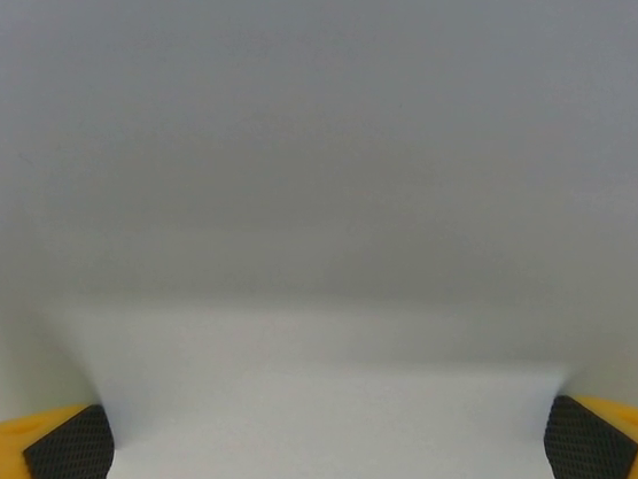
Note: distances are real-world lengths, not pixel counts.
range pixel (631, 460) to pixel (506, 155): 0.05 m.
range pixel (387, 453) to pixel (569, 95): 0.07 m.
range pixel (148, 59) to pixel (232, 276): 0.04 m.
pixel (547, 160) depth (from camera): 0.07 m.
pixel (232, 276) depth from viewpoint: 0.08 m.
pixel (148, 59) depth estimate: 0.06 m.
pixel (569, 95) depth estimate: 0.06 m.
